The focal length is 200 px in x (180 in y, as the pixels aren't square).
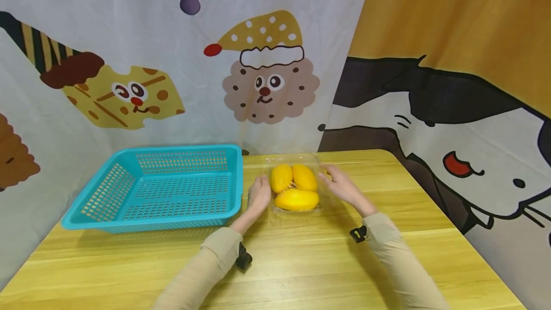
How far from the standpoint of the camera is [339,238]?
1.615 feet

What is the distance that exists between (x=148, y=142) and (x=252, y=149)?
325mm

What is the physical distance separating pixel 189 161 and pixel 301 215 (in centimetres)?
37.4

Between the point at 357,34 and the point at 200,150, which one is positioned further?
the point at 200,150

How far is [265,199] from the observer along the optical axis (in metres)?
0.46

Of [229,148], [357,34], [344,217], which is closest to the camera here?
[357,34]

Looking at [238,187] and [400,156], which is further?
[400,156]

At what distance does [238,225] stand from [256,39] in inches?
16.88

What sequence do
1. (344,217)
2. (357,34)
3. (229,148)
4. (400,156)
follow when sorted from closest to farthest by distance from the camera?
1. (357,34)
2. (344,217)
3. (229,148)
4. (400,156)

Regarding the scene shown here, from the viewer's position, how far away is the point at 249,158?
2.309 feet

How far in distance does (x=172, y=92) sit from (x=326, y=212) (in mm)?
529

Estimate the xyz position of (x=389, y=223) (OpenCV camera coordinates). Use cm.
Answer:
(21.6, 14.1, 37.6)

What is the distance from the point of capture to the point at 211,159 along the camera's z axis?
0.61m

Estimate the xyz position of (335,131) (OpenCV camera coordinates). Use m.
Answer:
(0.212, -0.088, 0.690)

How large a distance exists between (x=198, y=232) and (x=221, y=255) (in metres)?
0.17

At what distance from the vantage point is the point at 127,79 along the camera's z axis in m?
0.48

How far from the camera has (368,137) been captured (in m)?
0.74

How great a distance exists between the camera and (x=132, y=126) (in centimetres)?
58.0

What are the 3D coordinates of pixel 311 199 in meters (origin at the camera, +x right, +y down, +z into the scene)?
(0.100, 0.128, 0.530)

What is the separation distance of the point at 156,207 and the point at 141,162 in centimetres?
15.9

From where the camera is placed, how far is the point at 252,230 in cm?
50.0

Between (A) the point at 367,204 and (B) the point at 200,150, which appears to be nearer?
(A) the point at 367,204

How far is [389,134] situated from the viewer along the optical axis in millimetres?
736
